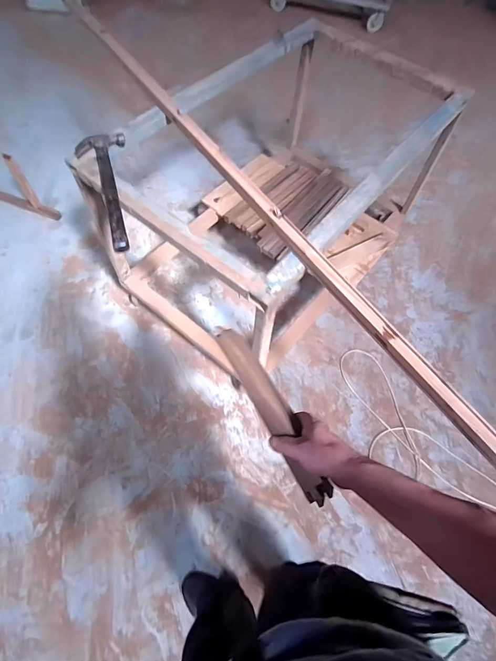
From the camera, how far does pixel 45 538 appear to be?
1.145 metres

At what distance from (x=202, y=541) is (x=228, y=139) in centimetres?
206.1

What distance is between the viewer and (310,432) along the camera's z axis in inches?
19.09

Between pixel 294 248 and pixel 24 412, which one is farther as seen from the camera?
pixel 24 412

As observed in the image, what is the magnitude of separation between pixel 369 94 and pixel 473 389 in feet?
5.150

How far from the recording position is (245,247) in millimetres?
1737

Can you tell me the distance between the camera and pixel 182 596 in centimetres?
109.5

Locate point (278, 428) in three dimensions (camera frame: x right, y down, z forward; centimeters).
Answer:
(4.4, 14.3, 51.8)

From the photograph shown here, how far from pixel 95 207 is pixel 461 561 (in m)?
1.187

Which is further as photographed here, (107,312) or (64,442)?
(107,312)

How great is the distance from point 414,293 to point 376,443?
2.461ft

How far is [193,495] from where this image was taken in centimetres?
123.7

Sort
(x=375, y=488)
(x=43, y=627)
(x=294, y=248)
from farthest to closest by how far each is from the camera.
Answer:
1. (x=43, y=627)
2. (x=294, y=248)
3. (x=375, y=488)

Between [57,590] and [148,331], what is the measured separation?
916 millimetres

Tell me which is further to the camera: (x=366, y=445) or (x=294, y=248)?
(x=366, y=445)

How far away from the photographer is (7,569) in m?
1.093

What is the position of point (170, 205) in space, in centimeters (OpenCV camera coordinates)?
(-40.7, -65.5, 186.0)

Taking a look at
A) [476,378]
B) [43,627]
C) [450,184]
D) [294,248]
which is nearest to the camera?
[294,248]

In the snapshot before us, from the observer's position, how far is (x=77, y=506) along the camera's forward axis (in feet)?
3.940

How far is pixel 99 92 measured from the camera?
2253 millimetres

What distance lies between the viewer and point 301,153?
182.8cm

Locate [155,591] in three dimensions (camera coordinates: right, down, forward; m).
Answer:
(-0.285, 0.806, 1.094)

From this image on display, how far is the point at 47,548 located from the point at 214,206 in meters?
1.432
